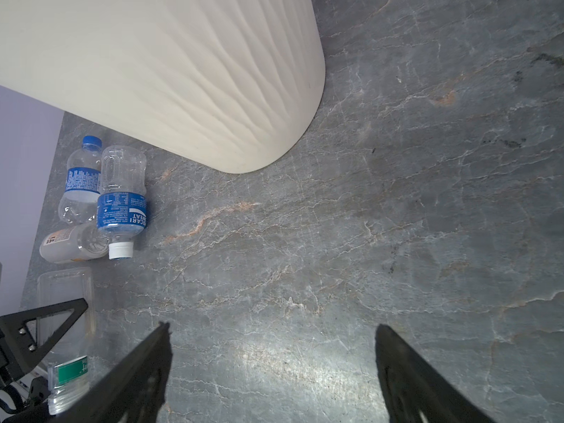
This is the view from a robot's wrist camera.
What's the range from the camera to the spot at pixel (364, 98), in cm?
It's 26.6 centimetres away.
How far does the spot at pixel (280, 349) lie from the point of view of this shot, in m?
The camera is 0.263 metres from the spot at pixel (280, 349).
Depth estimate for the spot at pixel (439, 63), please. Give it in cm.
About 24.0 centimetres from the camera.
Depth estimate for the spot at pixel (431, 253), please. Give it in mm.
Its depth is about 221 millimetres.
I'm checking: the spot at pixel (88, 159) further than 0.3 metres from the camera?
yes
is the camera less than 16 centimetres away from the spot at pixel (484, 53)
no
